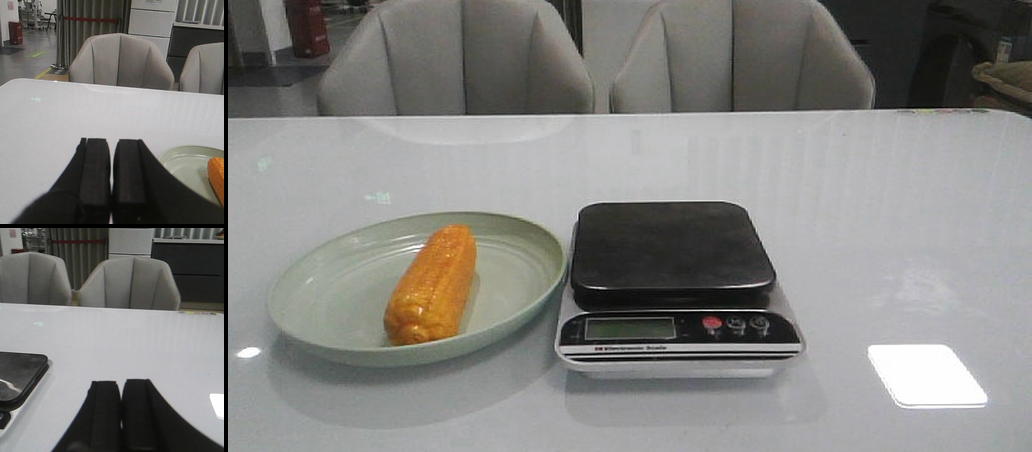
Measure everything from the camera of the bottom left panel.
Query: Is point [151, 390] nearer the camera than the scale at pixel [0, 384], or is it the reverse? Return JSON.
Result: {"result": "point [151, 390]"}
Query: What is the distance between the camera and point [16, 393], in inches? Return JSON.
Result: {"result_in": 14.1}
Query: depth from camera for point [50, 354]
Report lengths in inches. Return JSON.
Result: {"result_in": 21.5}
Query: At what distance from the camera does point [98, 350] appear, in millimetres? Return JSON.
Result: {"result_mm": 567}
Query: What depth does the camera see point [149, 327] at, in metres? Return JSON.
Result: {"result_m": 0.707}
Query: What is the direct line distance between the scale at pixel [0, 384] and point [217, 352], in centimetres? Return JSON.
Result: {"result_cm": 47.8}
